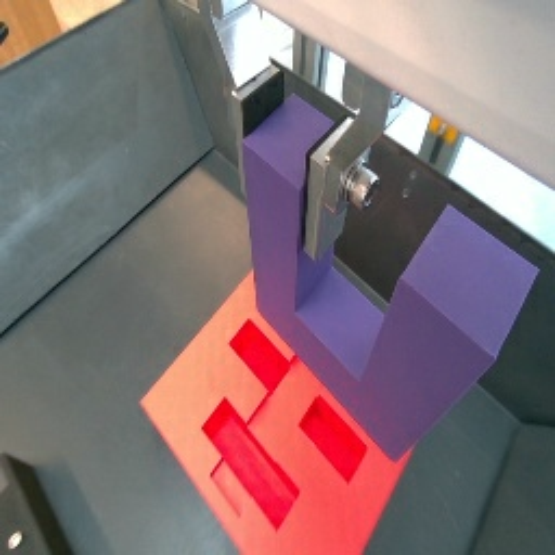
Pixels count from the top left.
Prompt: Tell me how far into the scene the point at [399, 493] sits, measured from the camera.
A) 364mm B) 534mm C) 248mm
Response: A)

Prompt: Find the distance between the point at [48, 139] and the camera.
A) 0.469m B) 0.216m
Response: A)

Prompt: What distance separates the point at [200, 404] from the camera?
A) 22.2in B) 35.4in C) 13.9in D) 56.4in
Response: C)

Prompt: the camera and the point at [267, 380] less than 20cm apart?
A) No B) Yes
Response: A)

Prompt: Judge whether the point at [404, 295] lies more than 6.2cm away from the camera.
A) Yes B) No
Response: A)

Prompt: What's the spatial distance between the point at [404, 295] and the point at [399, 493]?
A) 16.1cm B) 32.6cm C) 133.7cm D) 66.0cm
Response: B)

